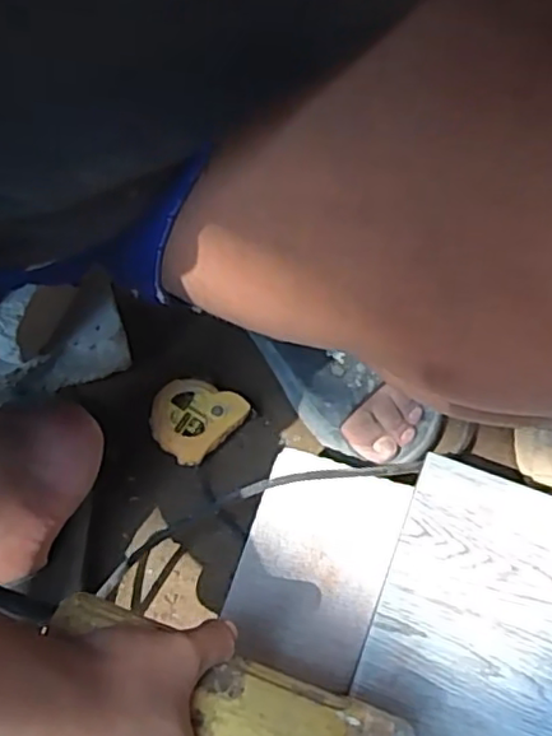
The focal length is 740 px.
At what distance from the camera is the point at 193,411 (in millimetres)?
610

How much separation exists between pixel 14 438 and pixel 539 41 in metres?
0.386

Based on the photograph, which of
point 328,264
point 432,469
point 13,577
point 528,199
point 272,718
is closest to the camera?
point 528,199

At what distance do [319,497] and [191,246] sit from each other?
0.270m

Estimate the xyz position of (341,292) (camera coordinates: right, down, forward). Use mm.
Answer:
(25, -29, 296)

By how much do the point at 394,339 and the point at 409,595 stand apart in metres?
0.286

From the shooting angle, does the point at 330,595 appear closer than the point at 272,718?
No

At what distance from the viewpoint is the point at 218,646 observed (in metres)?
0.390

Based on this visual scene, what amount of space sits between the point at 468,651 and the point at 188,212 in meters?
0.355

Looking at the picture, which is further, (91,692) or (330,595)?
(330,595)

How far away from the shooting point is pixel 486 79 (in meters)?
0.248

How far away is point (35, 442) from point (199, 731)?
0.221 metres

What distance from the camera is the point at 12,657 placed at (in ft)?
0.990

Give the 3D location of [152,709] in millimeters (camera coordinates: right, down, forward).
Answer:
(-60, 167, 347)

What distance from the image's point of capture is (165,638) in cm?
36.9

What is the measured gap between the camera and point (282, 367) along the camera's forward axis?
631mm

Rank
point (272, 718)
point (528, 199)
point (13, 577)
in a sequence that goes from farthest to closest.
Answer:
point (13, 577), point (272, 718), point (528, 199)

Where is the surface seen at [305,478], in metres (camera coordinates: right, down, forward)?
(0.021, 0.084, 0.558)

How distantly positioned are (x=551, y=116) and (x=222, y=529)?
0.440 metres

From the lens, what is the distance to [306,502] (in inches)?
21.68

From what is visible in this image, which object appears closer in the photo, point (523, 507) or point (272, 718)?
point (272, 718)

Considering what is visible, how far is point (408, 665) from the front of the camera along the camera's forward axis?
1.635 ft

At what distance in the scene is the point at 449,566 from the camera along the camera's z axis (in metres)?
0.525
